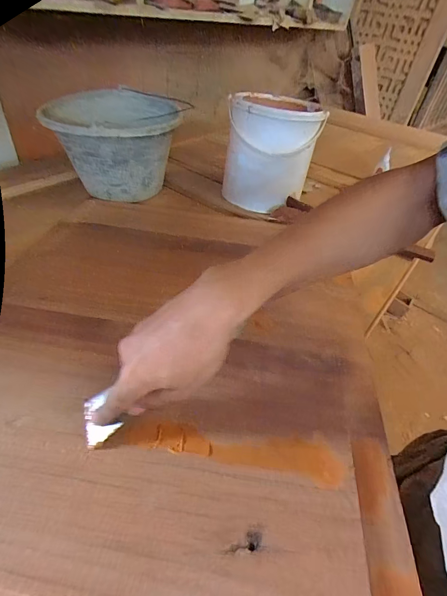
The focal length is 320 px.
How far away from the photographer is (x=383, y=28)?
1.636 m

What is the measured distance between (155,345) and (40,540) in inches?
6.59

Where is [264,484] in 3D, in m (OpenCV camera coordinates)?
(0.035, 0.159, 0.276)

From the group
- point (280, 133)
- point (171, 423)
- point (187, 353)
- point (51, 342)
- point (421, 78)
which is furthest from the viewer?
point (421, 78)

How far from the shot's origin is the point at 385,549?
25.2cm

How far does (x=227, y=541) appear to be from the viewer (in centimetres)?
24.5

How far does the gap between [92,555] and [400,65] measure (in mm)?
2264

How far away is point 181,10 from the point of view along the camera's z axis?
832 mm

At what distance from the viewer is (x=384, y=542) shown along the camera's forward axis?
0.255m

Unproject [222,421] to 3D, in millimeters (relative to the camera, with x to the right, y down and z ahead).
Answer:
(-1, 121, 317)

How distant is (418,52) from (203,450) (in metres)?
2.147

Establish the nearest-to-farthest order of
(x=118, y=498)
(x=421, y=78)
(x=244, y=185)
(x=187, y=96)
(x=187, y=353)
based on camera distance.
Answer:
(x=187, y=353) < (x=118, y=498) < (x=244, y=185) < (x=187, y=96) < (x=421, y=78)

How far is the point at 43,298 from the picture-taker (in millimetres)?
429

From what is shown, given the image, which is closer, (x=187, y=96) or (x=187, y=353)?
(x=187, y=353)

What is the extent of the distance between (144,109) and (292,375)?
0.649 m

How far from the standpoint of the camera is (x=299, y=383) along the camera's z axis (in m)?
0.356

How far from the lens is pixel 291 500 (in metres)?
0.267

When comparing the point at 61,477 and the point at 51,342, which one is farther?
the point at 51,342

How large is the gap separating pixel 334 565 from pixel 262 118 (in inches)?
23.56

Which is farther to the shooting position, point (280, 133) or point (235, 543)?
point (280, 133)

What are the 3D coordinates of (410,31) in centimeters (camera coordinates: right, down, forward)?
(92.5, -131.7, 159.6)

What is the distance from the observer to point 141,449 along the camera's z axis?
0.290 m

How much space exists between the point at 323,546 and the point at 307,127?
1.962 feet
